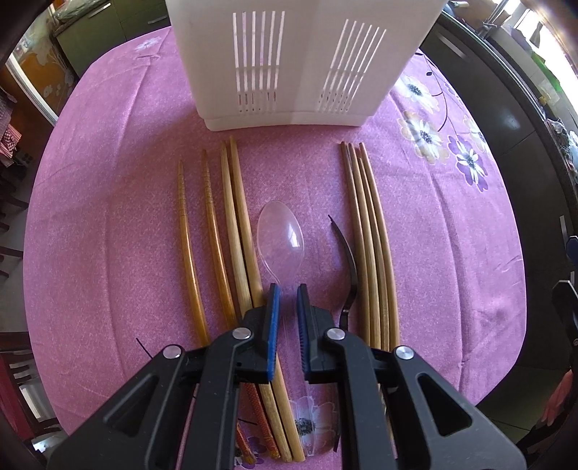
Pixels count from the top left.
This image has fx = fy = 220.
[INFO] the white slotted plastic utensil holder near (300, 61) observed depth: 9.5 cm
[INFO] closer one (the black plastic fork near (353, 279), point (339, 63)): point (339, 63)
[INFO] range to the purple flowered desk near (108, 223): 12.6 cm
[INFO] depth to point (183, 253): 12.7 cm
[INFO] point (338, 103) z distance from camera: 13.3 cm
[INFO] point (329, 187) depth from viewpoint: 14.9 cm
[INFO] measured distance the purple flowered desk near (108, 223) to point (329, 187): 16.6 cm
[INFO] point (364, 311) distance from lens: 12.9 cm
